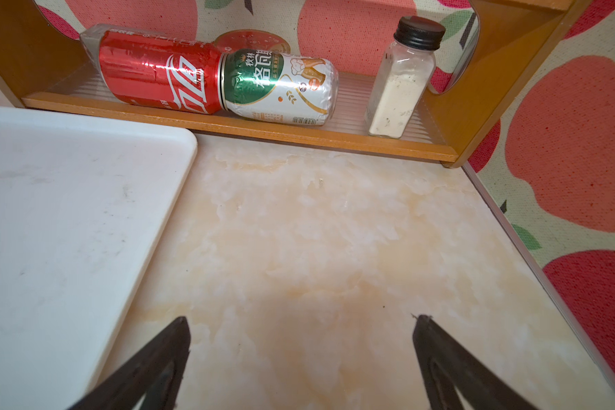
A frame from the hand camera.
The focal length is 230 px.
Need the left-right offset of the red can wrt the fingertips. [cm] Positive means right.
Answer: -13.8
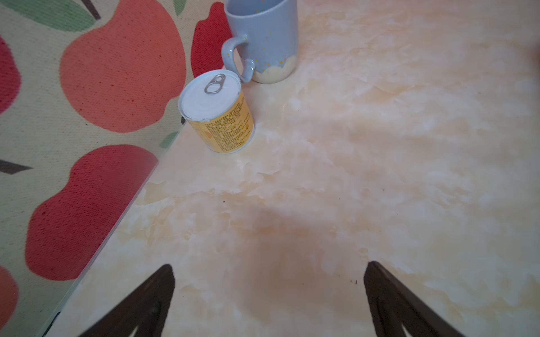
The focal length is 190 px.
Need the left-right offset of the tin can wrt the fingertips. [cm] Positive means right.
Answer: -5.8
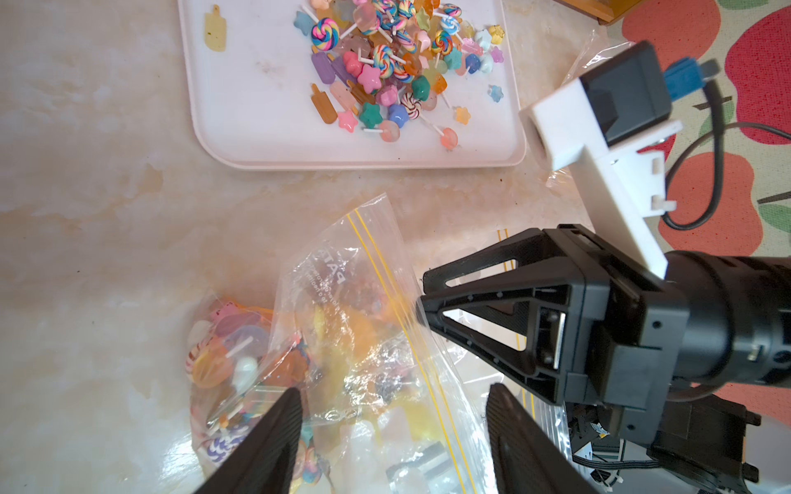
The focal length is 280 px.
Need the left-right offset of the white tray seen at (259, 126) wrt the fingertips. [cm] Use signs: + is right.
Answer: -11.5
